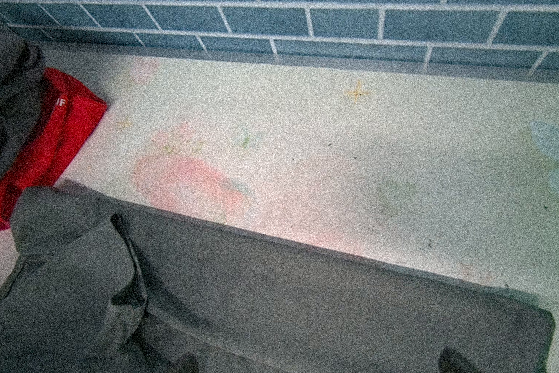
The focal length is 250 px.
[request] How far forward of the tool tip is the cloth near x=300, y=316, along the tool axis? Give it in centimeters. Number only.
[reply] 11.5
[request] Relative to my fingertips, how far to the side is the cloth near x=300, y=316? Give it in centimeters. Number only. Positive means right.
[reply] -1.1
